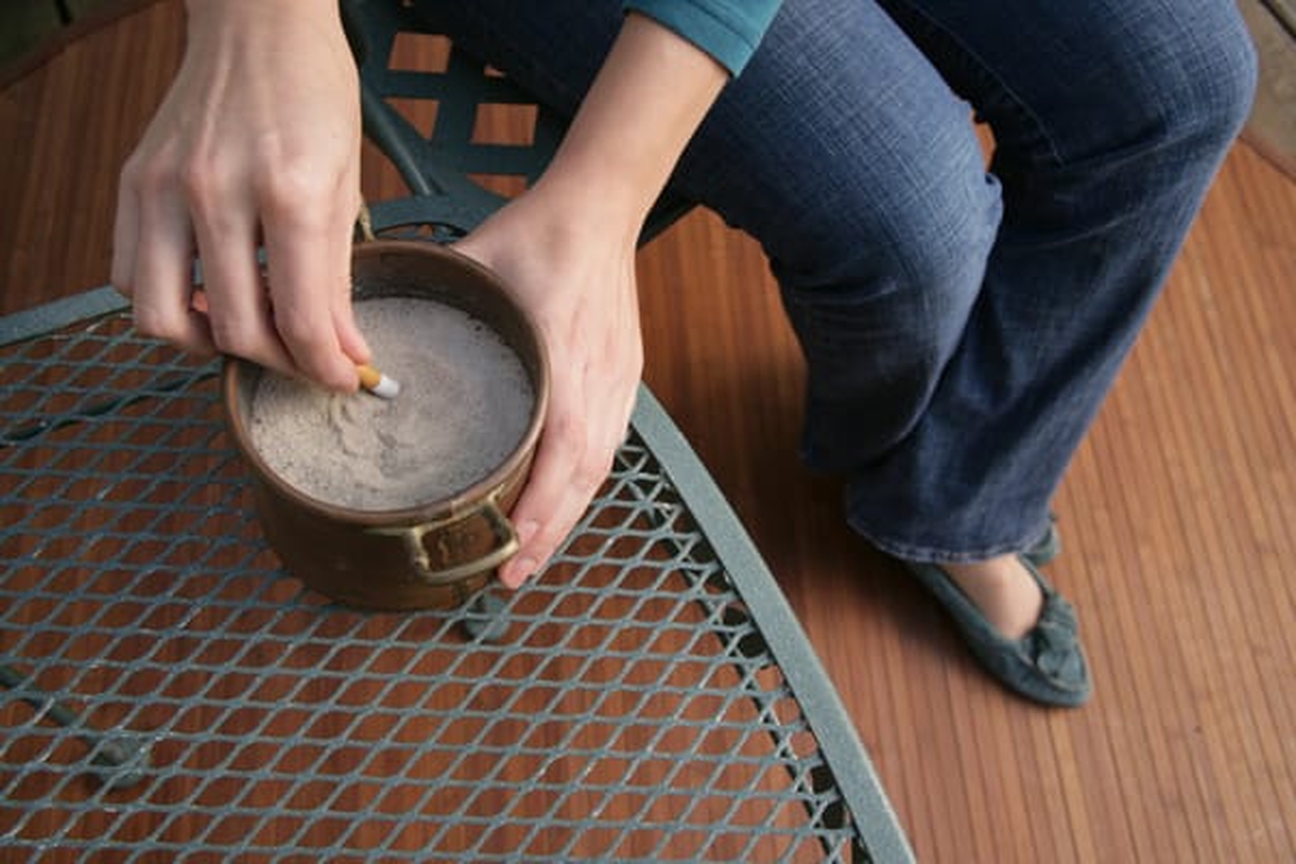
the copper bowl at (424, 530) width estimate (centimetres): 12.7
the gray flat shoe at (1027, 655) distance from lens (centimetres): 126.1
